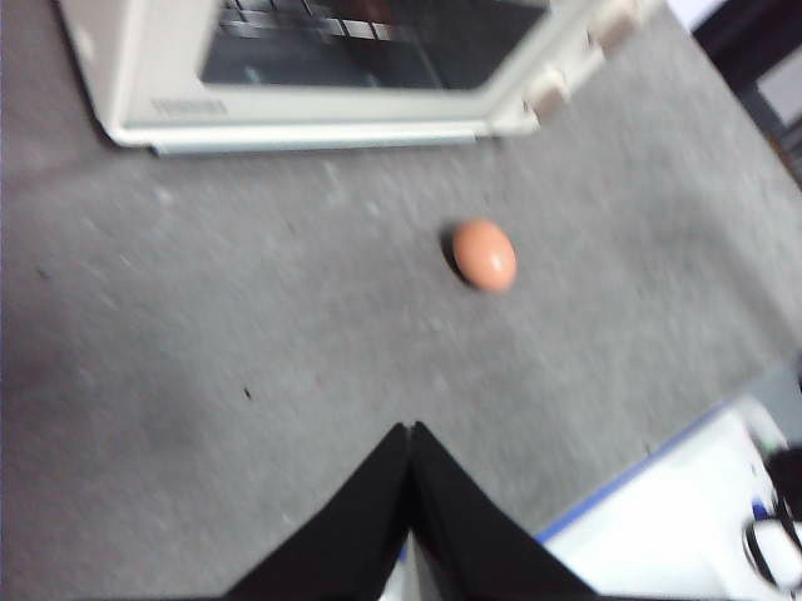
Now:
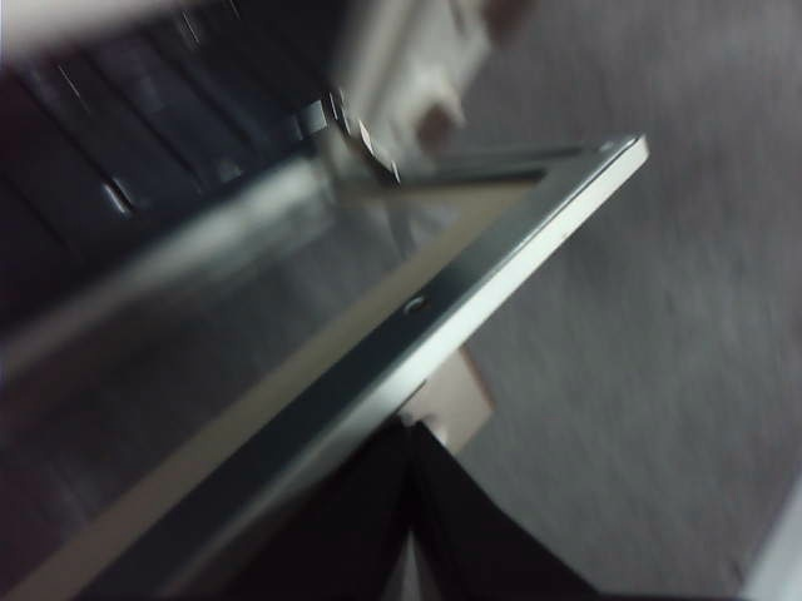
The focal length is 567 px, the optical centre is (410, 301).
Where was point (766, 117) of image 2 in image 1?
[719, 231]
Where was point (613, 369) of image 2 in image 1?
[594, 303]
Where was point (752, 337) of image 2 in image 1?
[683, 334]
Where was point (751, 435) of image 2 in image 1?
[670, 381]
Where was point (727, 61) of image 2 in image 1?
[701, 193]
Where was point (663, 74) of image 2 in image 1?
[660, 179]
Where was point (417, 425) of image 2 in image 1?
on the gripper
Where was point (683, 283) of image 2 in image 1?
[647, 285]
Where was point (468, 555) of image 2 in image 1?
on the gripper
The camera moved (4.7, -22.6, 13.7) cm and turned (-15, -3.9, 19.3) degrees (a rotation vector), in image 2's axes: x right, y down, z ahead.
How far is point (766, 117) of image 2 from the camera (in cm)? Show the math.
Same point in image 1: (719, 231)
Lens distortion: small
Without the rotation = (719, 231) rotated by (15, 3.9, -19.3) degrees = (731, -56)
Shift in y = -56 − 117 = -173 px
Pixels from centre = -56 − 301 = -357 px
Depth = (focal length × move down − pixels from centre × move ahead) ÷ shift = (567 × (-22.6) − (-357) × 13.7) ÷ (-173) = (-12814.2 − (-4890.9)) ÷ (-173) = -7923.3 ÷ (-173) = 45.8 cm
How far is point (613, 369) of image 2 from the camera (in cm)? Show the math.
Same point in image 1: (594, 303)
Lens distortion: small
Without the rotation = (594, 303) rotated by (15, 3.9, -19.3) degrees = (611, 78)
Shift in y = 78 − 369 = -291 px
Pixels from centre = 78 − 301 = -223 px
Depth = (focal length × move down − pixels from centre × move ahead) ÷ shift = (567 × (-22.6) − (-223) × 13.7) ÷ (-291) = (-12814.2 − (-3055.1)) ÷ (-291) = -9759.1 ÷ (-291) = 33.5 cm
